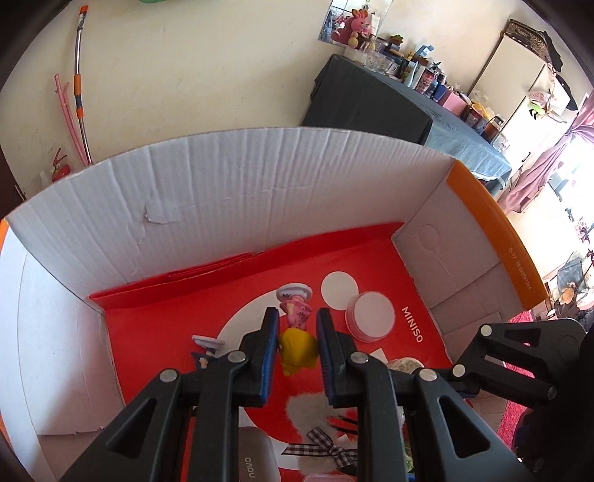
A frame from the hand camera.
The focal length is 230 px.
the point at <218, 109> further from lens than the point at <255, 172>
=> yep
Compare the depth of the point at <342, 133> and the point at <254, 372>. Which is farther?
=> point at <342, 133>
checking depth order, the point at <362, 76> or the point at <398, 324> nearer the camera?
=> point at <398, 324>
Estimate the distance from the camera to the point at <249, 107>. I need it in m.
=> 0.907
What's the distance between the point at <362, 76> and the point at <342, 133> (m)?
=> 0.884
